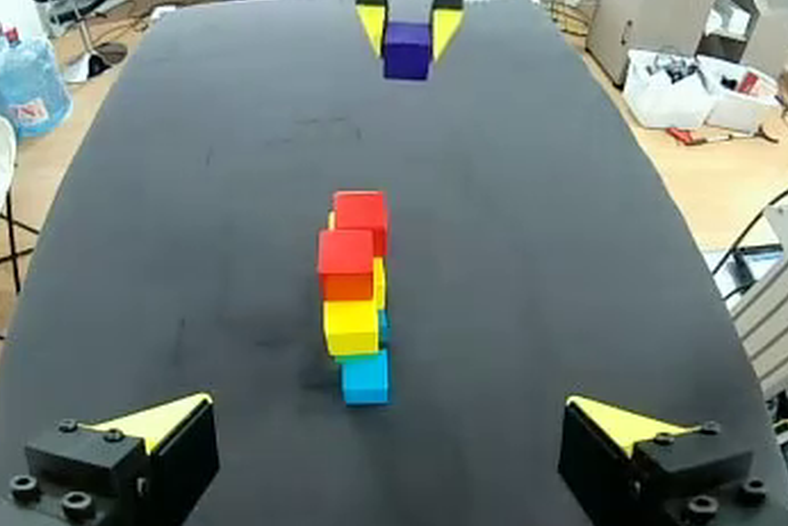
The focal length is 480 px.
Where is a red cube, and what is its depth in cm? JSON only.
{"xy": [347, 251], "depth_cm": 27.0}
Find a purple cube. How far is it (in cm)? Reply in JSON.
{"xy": [406, 37], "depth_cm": 29.8}
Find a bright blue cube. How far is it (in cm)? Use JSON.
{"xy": [367, 372], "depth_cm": 31.2}
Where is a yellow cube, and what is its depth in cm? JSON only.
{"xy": [351, 322], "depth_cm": 27.5}
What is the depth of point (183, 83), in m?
0.585
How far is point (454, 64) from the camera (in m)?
0.619
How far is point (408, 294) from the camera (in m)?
0.389
